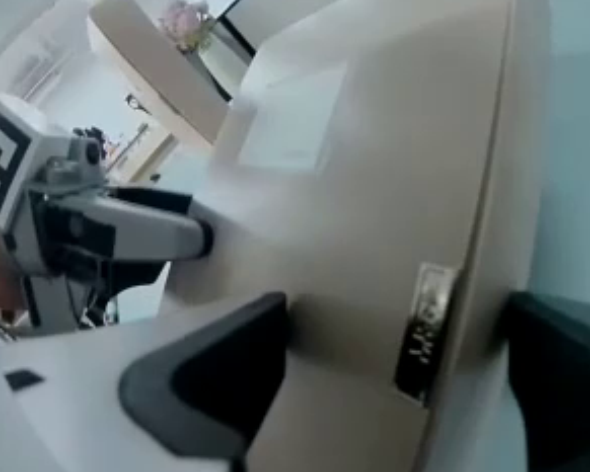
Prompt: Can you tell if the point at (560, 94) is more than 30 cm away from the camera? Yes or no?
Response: No.

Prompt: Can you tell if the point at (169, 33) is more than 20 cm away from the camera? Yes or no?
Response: Yes.

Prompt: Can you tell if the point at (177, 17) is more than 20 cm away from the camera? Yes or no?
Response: Yes.

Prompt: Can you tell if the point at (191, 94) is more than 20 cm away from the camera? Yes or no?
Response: Yes.

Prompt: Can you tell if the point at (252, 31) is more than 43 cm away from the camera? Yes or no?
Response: Yes.

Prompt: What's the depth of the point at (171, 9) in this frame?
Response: 53.0 cm.

